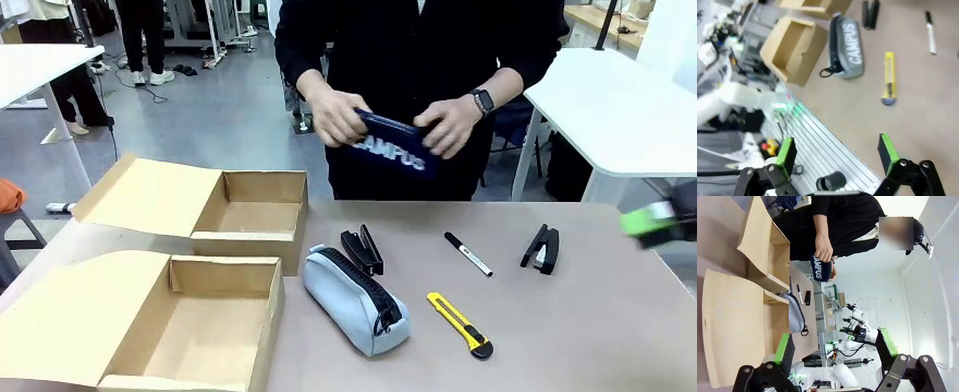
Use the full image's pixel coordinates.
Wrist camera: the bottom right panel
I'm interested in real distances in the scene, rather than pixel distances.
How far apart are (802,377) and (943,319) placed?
204.7 cm

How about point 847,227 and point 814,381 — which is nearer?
point 847,227

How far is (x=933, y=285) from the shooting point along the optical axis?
1.971m

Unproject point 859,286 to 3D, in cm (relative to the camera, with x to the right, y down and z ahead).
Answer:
(74.3, -23.0, 345.6)

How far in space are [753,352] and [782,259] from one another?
18.22 inches

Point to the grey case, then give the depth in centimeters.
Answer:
[795,314], 68.7 centimeters

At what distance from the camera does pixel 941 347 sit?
168.5 cm

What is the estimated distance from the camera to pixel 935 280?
190.5 cm

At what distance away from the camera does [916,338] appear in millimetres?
2546

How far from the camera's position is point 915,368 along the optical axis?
8.0 centimetres

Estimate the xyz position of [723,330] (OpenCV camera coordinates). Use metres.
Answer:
(-0.213, 0.071, 0.246)

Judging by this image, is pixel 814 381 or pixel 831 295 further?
pixel 831 295

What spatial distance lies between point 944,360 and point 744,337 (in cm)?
242.6

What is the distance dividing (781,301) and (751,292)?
0.190 meters

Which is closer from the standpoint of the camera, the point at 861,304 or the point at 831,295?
the point at 831,295

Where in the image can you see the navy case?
(821, 269)

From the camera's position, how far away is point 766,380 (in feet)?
0.273

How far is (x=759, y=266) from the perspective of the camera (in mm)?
398

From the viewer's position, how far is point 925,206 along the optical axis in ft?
5.733
